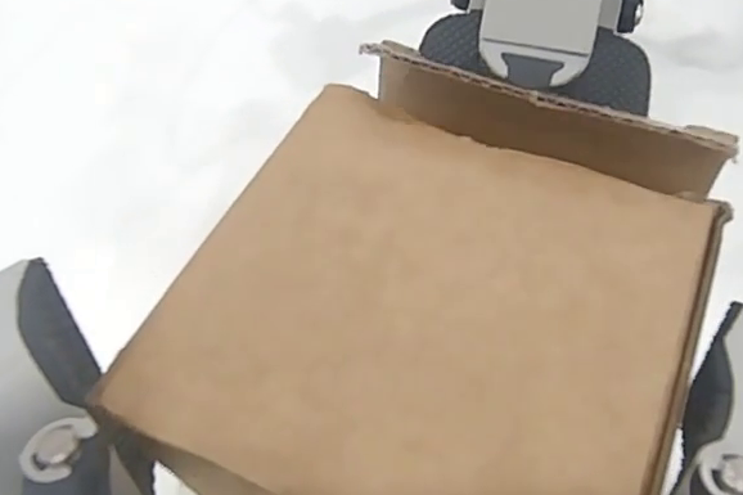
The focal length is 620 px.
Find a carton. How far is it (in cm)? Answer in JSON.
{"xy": [446, 259], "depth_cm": 10.6}
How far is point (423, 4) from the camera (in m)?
0.278
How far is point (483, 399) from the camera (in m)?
0.095
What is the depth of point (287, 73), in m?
0.254
